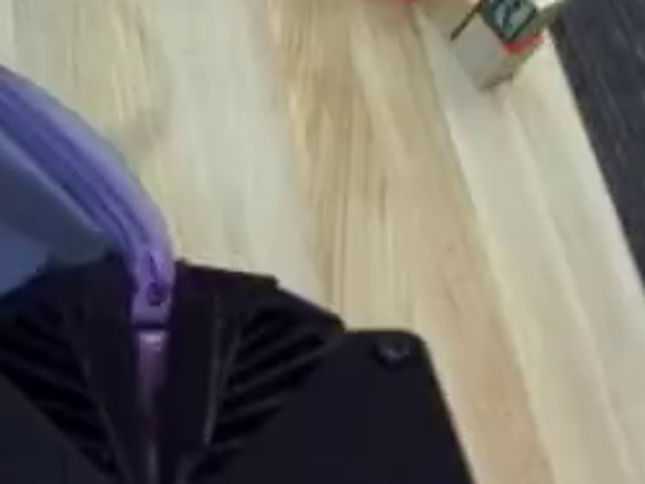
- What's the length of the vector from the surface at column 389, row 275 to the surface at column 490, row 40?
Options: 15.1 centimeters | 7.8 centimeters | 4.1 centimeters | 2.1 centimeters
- 15.1 centimeters
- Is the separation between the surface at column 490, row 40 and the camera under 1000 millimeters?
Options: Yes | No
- Yes
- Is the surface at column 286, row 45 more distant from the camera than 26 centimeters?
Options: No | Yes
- Yes
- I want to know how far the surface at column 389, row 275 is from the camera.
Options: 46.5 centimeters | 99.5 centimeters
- 46.5 centimeters
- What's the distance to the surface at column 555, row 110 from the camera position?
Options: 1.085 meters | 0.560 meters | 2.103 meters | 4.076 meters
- 0.560 meters
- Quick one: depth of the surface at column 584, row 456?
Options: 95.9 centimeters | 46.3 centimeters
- 46.3 centimeters
